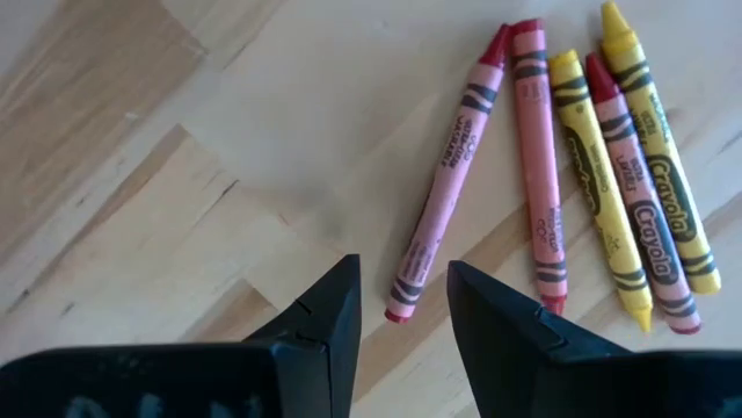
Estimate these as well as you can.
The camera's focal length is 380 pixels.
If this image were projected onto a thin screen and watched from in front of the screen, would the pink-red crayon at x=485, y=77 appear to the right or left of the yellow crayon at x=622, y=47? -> Left
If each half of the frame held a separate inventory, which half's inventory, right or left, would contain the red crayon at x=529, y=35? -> Right
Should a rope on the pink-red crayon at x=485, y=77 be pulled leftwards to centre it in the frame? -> Yes
